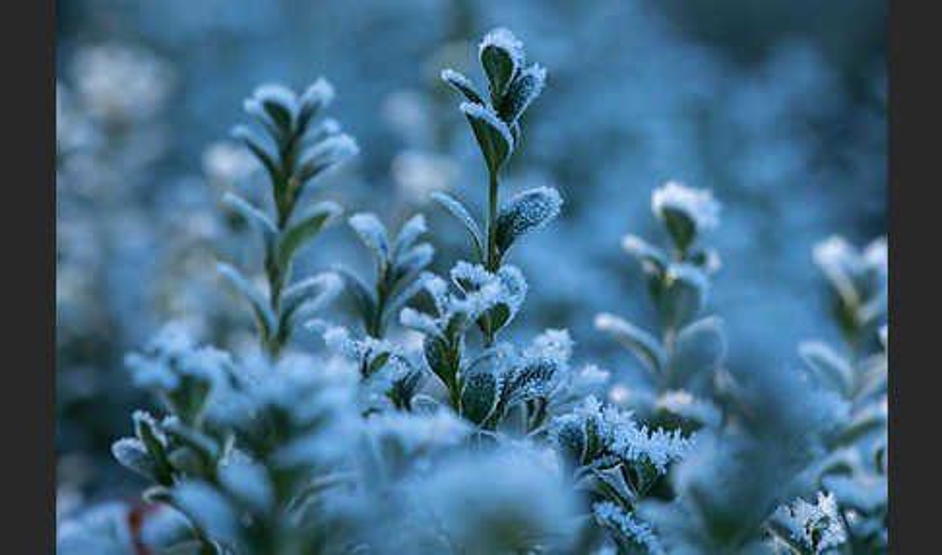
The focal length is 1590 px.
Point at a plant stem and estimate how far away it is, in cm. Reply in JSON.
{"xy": [491, 224], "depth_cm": 29.5}
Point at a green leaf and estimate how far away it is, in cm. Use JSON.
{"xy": [251, 297], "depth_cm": 29.8}
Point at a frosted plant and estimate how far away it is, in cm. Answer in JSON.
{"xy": [291, 218], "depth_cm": 30.7}
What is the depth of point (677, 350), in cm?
34.9
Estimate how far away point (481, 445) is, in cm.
28.7
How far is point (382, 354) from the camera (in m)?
0.289
